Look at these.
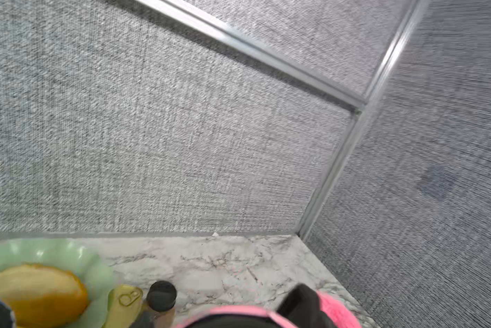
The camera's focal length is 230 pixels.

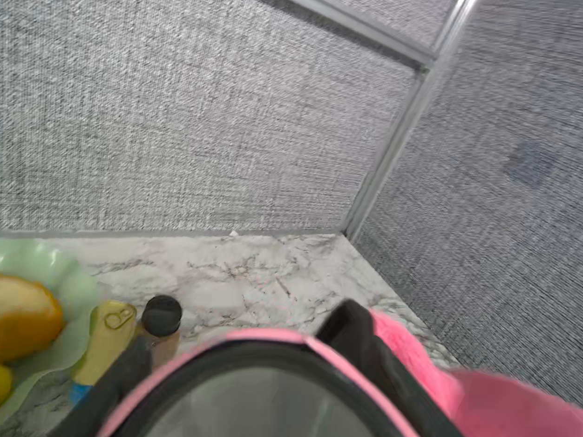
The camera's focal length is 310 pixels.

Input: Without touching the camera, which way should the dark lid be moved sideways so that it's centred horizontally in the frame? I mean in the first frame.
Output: right
